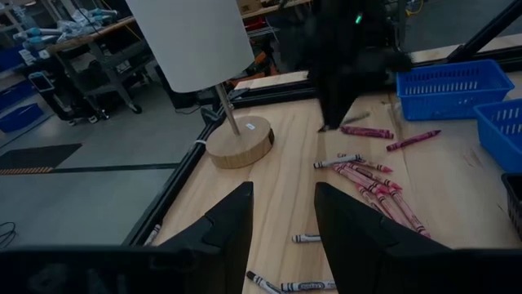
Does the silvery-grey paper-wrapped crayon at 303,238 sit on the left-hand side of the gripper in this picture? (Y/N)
N

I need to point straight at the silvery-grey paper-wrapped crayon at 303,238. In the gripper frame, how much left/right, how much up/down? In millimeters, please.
43mm right / 170mm down

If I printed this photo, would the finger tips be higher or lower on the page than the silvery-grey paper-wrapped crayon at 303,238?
higher

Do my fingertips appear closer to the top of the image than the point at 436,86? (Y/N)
N

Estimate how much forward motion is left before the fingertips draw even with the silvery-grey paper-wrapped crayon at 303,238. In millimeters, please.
187mm

